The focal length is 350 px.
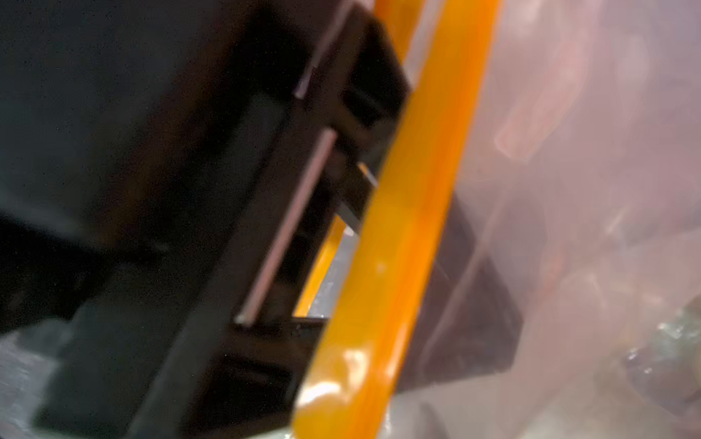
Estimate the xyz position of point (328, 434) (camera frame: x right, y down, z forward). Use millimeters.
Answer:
(-4, 35, 59)

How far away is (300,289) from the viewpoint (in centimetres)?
7.4

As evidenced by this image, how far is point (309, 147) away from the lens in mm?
63

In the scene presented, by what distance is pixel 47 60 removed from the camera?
0.137 ft

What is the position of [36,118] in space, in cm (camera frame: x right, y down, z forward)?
(-3.5, -1.0, 4.2)

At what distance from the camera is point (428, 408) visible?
14.8cm

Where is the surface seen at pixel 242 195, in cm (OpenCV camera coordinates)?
(-1.8, -0.4, 6.2)

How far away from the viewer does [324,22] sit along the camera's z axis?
0.187ft

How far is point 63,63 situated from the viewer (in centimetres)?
4.2

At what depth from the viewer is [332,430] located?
5.9 cm

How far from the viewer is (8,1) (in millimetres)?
40

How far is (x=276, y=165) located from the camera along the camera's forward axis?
0.061 metres
